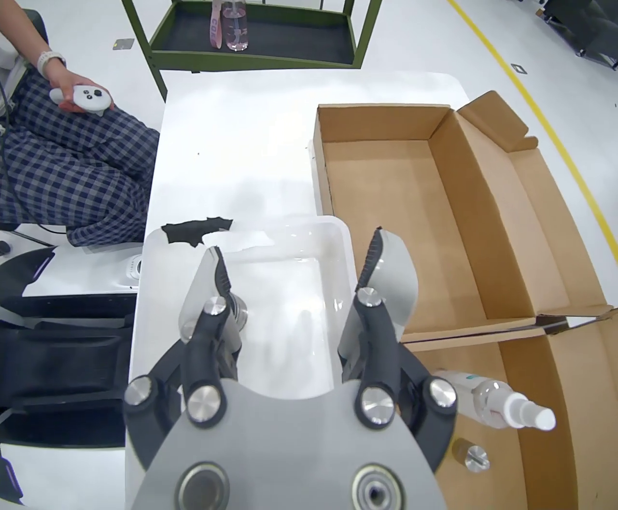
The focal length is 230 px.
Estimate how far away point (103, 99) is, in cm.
45.3
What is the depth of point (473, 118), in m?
0.348
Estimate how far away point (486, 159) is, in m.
0.328
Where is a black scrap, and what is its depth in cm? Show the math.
Location: (192, 231)
Edge pixels: (167, 237), (229, 228)
Apparent span = √((229 − 167)² + (237 − 228)²) = 63 px
Actual span ≈ 6.3 cm
Distance from the camera = focal length × actual span ÷ apparent span = 230 × 6.3 ÷ 63 = 23.0 cm
